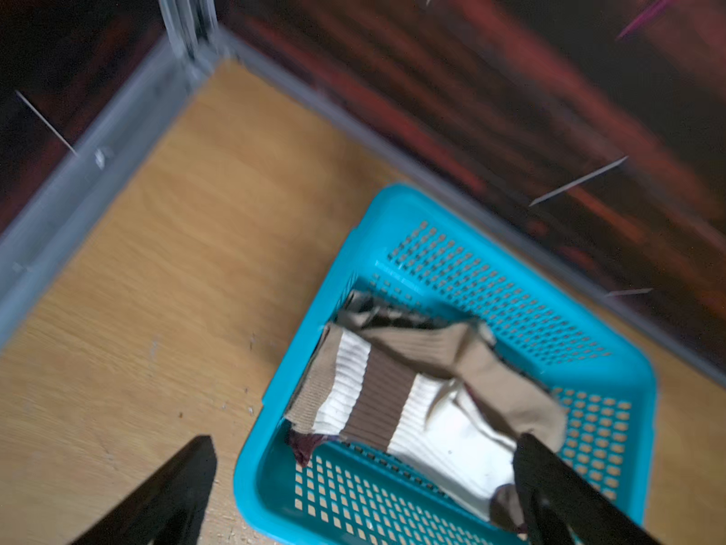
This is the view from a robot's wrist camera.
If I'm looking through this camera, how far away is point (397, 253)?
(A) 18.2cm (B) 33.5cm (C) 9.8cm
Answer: B
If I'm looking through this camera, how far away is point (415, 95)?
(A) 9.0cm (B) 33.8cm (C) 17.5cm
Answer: B
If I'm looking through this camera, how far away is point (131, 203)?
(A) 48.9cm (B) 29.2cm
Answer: B
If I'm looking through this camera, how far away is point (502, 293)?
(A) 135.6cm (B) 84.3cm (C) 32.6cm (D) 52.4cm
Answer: C
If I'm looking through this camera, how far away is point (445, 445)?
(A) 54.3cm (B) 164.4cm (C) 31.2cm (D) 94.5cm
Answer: C
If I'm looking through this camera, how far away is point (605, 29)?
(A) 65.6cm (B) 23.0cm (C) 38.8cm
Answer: B
